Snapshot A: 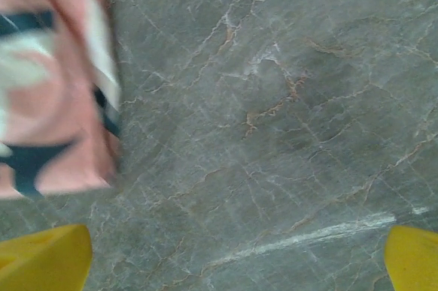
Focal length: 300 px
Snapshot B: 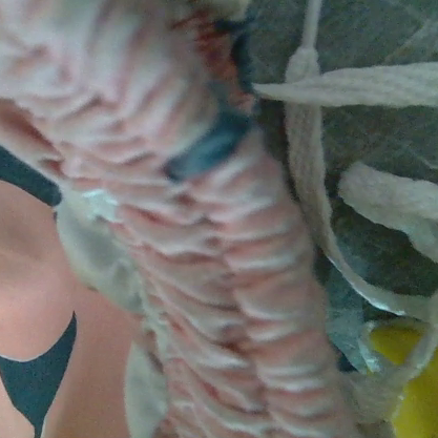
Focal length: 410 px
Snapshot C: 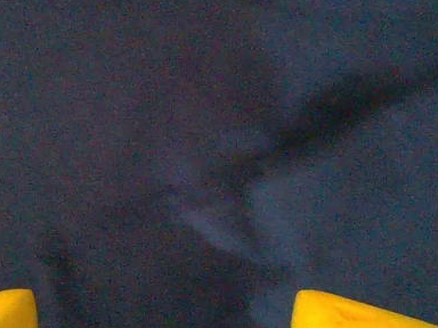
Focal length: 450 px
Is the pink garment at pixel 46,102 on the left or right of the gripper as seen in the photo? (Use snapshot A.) left
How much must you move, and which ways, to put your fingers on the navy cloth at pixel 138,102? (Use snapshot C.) left by 10mm, up by 14mm and forward by 87mm
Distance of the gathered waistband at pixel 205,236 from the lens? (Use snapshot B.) ~61mm
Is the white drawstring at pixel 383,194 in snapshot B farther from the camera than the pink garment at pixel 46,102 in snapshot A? no
